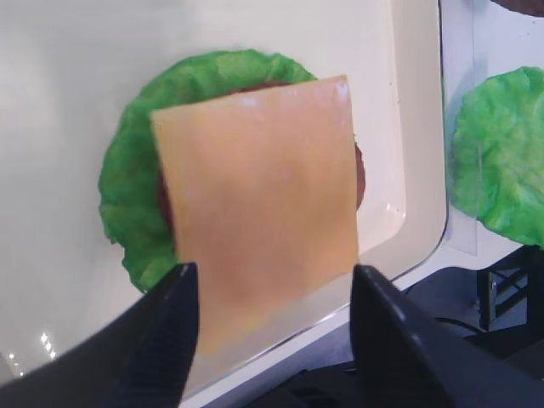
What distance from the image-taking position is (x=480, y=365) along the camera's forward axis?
7.0cm

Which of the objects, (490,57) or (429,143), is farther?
(490,57)

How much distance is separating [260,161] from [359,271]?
0.060 meters

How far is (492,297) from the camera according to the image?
1469 millimetres

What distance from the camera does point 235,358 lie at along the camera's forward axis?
0.214 metres

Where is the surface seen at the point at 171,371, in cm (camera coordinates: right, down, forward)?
(-2.3, 4.2, 9.4)

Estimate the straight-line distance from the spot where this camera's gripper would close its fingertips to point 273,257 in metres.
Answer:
0.045

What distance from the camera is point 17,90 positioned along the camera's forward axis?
15.5 centimetres

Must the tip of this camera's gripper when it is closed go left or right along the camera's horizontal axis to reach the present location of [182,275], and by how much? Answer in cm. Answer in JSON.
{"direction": "left", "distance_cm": 2.4}

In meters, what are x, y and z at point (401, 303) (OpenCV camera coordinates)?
(0.029, 0.026, 0.093)

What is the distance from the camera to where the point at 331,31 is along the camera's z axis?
8.45 inches

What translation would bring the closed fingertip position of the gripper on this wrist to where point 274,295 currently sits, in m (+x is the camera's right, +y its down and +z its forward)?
(0.000, 0.017, 0.050)

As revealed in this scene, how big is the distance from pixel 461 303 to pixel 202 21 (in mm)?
1600

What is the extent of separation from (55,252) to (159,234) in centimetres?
4.5

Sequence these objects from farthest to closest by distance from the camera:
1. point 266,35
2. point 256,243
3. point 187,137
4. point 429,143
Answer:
1. point 429,143
2. point 266,35
3. point 256,243
4. point 187,137

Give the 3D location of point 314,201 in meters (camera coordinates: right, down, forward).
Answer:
(0.017, 0.006, 0.170)

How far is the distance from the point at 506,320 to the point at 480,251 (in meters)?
1.449

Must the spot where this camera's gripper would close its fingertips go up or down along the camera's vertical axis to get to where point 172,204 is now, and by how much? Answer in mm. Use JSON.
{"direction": "up", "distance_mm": 21}

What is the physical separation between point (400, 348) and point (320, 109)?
10.3 cm

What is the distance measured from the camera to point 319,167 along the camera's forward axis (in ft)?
0.551

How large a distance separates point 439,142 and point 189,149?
16.5cm

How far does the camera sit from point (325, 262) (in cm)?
18.0

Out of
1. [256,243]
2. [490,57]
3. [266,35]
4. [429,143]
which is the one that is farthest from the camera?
[490,57]

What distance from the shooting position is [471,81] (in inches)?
10.99

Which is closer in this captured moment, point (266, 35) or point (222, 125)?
point (222, 125)

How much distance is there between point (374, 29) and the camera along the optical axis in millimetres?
227

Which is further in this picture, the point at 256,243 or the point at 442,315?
the point at 442,315
